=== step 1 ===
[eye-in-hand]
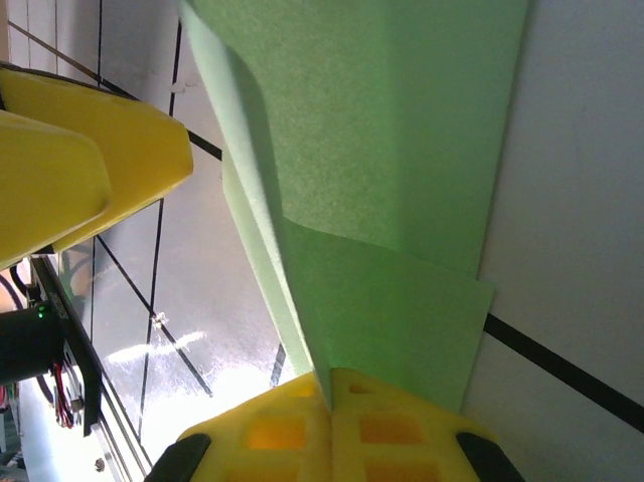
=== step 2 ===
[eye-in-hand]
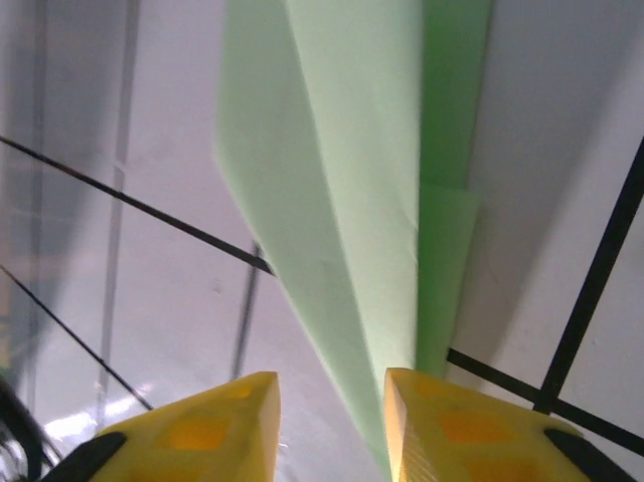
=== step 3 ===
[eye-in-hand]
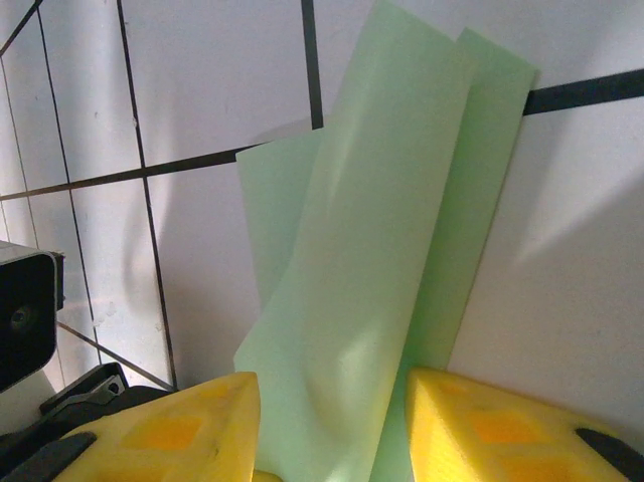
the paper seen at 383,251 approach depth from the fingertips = 6 mm
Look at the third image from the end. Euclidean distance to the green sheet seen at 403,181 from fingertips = 51 mm
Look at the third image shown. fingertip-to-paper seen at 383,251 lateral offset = right by 11 mm
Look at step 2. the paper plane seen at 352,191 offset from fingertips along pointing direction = 47 mm
